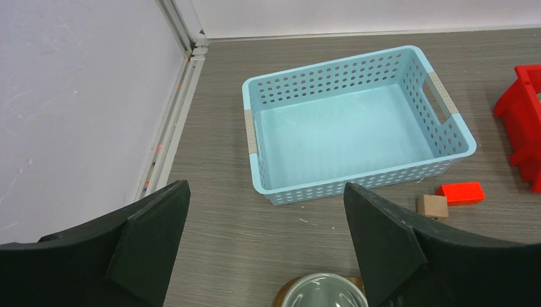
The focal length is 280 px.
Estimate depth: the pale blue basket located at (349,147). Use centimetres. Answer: About 46.6cm
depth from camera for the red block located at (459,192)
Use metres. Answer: About 0.383m
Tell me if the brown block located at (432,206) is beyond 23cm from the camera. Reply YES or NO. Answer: YES
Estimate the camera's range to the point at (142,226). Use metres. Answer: About 0.096m
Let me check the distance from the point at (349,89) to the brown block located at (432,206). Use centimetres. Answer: About 24.6cm
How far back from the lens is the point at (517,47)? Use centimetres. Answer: About 51.8cm
